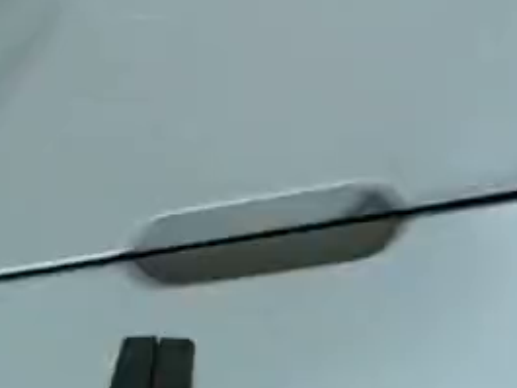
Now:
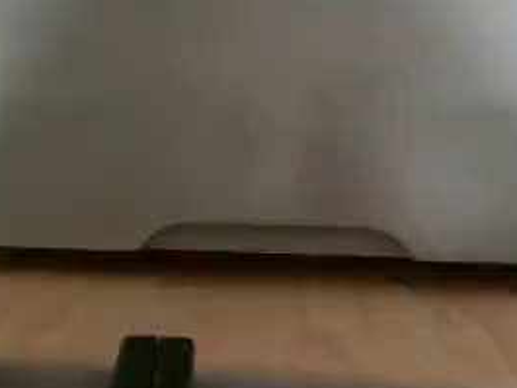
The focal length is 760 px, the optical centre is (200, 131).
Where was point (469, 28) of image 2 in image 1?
out of view
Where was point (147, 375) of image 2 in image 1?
on the gripper
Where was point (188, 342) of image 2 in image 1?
on the gripper
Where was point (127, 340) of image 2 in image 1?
on the gripper
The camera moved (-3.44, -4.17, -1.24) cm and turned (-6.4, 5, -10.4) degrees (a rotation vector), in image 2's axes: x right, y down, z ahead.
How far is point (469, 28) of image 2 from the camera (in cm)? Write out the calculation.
In image 1: out of view, so can't triangulate
Estimated depth ≈ 29.3 cm
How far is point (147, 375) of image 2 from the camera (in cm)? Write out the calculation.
In image 1: it moves with the camera, so can't triangulate
Estimated depth ≈ 13.2 cm
